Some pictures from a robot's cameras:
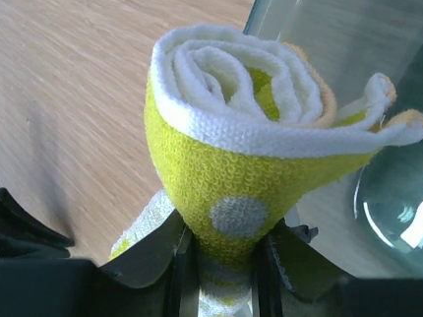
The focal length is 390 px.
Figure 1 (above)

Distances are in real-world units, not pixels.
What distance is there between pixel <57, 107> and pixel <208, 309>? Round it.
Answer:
approx. 17 inches
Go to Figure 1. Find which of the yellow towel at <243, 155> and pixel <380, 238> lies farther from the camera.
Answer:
pixel <380, 238>
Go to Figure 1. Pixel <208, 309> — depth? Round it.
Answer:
approx. 5 inches
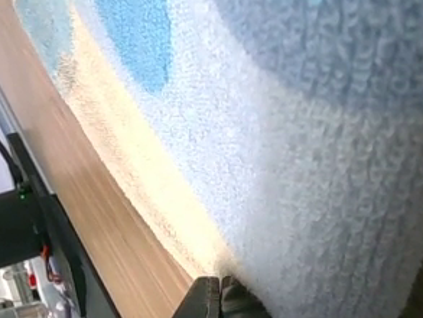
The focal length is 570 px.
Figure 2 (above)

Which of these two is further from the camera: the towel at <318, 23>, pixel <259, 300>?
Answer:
pixel <259, 300>
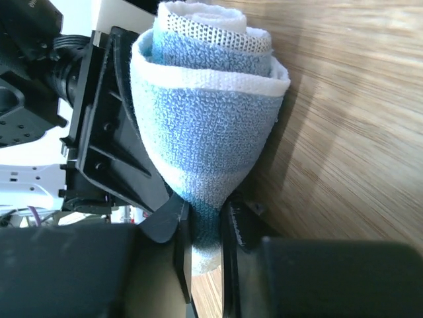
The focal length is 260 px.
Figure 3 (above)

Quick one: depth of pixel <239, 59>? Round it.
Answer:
approx. 3 inches
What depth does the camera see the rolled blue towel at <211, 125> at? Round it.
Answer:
approx. 3 inches
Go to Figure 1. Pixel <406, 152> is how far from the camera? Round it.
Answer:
approx. 7 inches
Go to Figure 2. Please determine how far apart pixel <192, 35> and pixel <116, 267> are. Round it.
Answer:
approx. 9 inches
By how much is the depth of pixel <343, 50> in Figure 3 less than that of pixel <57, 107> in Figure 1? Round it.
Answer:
16 inches
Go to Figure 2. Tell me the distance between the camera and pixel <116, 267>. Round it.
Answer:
approx. 12 inches
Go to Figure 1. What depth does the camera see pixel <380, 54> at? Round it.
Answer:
approx. 7 inches
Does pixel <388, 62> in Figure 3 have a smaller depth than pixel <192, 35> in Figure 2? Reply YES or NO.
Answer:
YES
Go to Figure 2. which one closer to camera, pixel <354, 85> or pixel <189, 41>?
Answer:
pixel <354, 85>
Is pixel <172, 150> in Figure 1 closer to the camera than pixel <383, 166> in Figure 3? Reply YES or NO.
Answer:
NO
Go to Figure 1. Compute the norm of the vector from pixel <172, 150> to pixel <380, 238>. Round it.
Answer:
approx. 6 inches
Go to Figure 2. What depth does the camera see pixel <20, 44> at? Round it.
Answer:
approx. 15 inches
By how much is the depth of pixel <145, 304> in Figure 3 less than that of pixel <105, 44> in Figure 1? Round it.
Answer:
13 inches
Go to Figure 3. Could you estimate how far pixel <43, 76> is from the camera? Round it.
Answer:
approx. 8 inches
